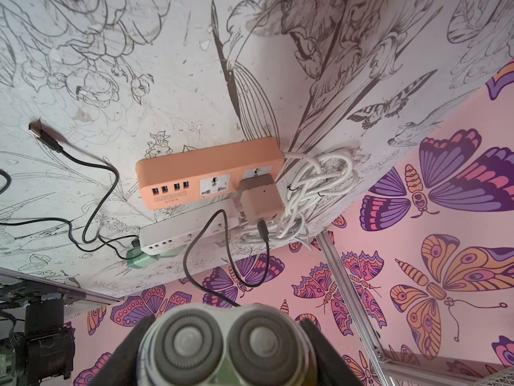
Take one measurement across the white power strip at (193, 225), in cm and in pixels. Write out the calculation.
Actual size ≈ 15.6 cm
Edge pixels: (140, 244), (237, 210)
Apparent size = √((237 − 140)² + (244 − 210)²) = 103 px
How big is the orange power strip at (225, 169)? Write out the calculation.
Actual size ≈ 15.4 cm
Edge pixels: (139, 186), (283, 158)
Apparent size = √((283 − 139)² + (186 − 158)²) = 147 px
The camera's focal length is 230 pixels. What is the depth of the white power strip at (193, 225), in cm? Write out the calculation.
Distance = focal length × actual size / apparent size = 230 × 15.6 / 103 = 34.8 cm
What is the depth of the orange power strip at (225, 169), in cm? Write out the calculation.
Distance = focal length × actual size / apparent size = 230 × 15.4 / 147 = 24.1 cm
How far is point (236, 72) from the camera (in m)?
0.183
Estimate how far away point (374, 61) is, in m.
0.217
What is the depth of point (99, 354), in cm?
69.1
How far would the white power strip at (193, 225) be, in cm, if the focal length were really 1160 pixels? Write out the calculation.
Distance = focal length × actual size / apparent size = 1160 × 15.6 / 103 = 175.7 cm
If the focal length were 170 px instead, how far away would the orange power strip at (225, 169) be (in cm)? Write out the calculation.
Distance = focal length × actual size / apparent size = 170 × 15.4 / 147 = 17.8 cm
